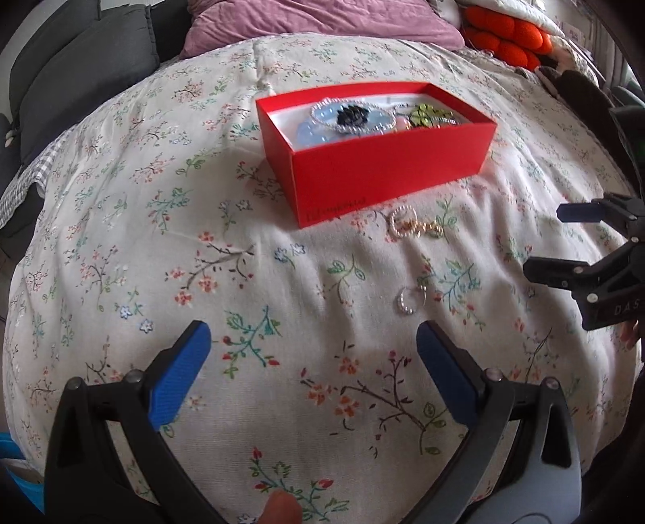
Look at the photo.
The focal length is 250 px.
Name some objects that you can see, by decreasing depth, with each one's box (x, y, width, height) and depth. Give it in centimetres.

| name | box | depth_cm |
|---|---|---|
| silver ring | [310, 98, 86, 37] | 14.7 |
| beaded ring | [310, 98, 86, 37] | 14.7 |
| red box | [256, 82, 241, 146] | 13.4 |
| silver ring | [397, 285, 30, 30] | 12.5 |

